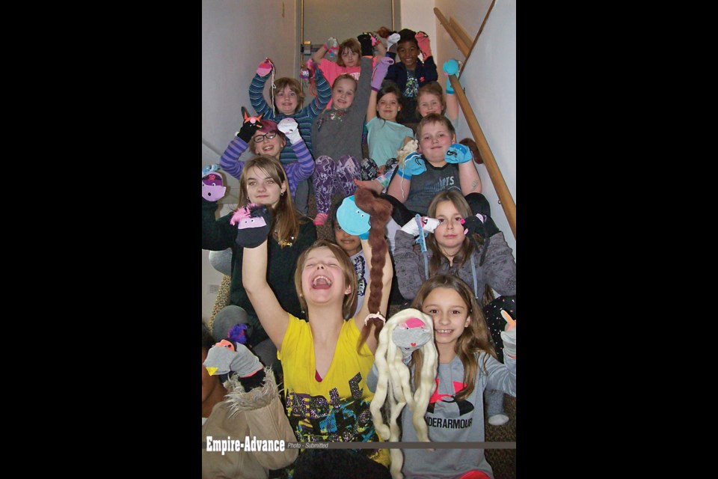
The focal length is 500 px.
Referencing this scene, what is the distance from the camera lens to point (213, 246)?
5.45 ft

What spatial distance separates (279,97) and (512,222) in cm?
103

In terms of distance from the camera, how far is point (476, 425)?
5.22ft

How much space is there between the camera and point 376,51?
203cm

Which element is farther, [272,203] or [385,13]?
[385,13]

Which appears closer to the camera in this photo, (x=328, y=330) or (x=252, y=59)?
(x=328, y=330)

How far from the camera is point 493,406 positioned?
160cm

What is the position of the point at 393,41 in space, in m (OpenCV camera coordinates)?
(0.14, -0.79, 2.00)

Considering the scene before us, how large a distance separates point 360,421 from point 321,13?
160 cm

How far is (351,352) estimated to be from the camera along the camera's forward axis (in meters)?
1.62

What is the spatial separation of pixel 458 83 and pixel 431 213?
1.85 feet

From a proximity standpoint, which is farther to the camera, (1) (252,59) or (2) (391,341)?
(1) (252,59)

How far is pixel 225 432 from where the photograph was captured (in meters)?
1.60

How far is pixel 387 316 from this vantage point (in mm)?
1624

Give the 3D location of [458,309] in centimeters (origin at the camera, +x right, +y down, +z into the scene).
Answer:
(32, 23, 162)

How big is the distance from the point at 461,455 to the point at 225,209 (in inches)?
43.5

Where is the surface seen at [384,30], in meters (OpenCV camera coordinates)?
(0.10, -0.84, 2.01)

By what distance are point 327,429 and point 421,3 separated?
1659mm

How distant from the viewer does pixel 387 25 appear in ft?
6.69

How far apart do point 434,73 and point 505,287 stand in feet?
2.96

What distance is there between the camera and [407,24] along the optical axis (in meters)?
2.04
